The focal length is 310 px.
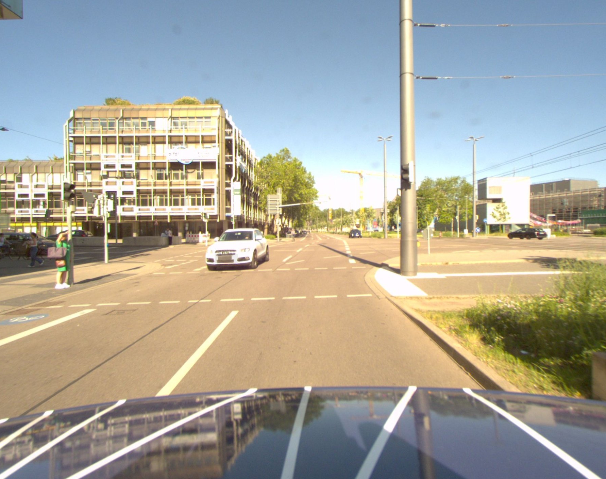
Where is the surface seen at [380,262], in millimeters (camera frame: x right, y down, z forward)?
(3571, 1030, 14118)

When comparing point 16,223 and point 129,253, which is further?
point 16,223

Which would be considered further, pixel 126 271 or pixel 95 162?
pixel 95 162

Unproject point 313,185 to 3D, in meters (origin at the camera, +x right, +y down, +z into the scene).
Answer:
(2.37, -12.37, 71.26)

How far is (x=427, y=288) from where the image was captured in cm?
769

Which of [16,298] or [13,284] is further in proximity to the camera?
[13,284]

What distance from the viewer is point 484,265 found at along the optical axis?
1113 centimetres

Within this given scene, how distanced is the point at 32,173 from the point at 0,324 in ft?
197

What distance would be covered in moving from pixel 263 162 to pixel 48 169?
114 feet

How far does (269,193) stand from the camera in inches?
2053

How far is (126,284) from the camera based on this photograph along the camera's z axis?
34.9ft

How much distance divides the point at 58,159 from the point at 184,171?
27439 millimetres

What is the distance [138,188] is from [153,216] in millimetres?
4886

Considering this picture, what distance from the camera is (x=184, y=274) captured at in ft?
40.4

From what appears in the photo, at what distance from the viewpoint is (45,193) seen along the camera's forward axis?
4994cm

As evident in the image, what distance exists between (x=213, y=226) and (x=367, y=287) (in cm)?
6193

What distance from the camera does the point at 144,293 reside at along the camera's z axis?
29.2 ft

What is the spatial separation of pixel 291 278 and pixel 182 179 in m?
46.9

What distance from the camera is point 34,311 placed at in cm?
748

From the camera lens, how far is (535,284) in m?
7.83

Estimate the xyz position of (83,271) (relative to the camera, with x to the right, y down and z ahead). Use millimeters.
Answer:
(-9674, 1409, 13880)

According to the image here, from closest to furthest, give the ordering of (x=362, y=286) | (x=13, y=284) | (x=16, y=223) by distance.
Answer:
(x=362, y=286) → (x=13, y=284) → (x=16, y=223)

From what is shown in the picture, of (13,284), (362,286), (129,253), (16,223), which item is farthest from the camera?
(16,223)
